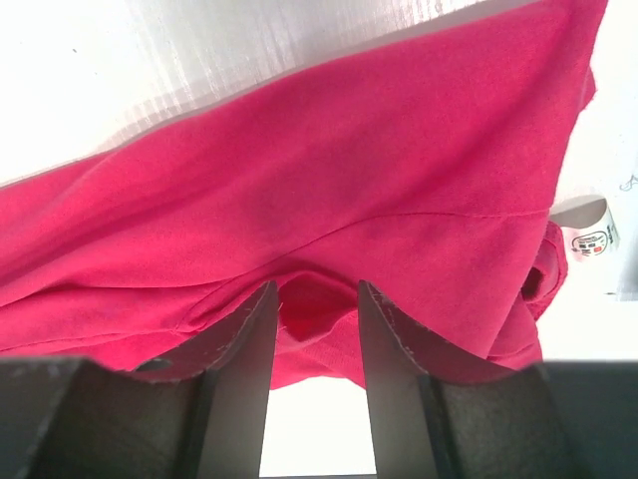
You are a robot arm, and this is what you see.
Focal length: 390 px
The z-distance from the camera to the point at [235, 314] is 10.7 cm.
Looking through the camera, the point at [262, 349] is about 11.0 cm away.
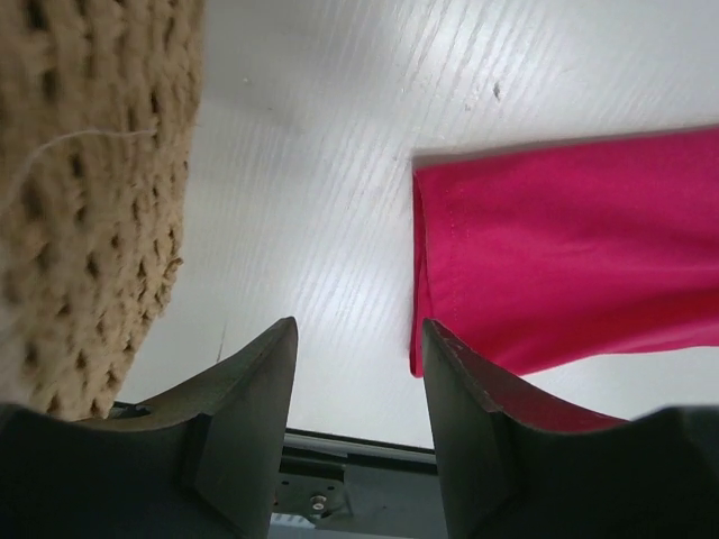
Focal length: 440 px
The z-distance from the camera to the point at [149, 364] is 27.8 cm.
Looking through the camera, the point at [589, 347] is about 24.8 cm away.
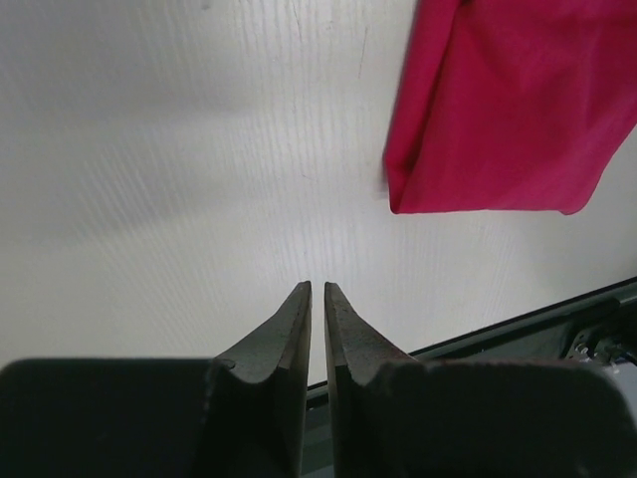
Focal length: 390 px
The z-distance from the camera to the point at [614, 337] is 46.2 cm.
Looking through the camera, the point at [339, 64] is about 19.4 cm away.
